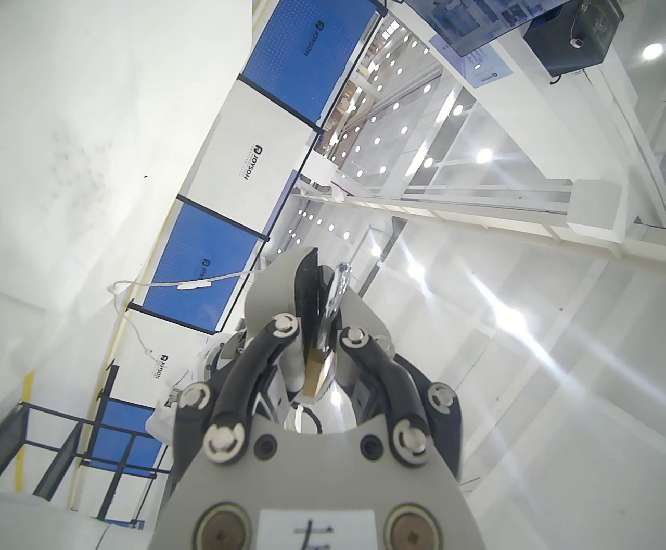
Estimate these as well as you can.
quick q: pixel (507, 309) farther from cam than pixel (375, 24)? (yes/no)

Yes.

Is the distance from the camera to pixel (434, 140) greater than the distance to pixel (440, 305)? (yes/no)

Yes.

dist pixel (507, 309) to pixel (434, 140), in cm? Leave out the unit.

522

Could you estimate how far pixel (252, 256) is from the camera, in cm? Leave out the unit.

310

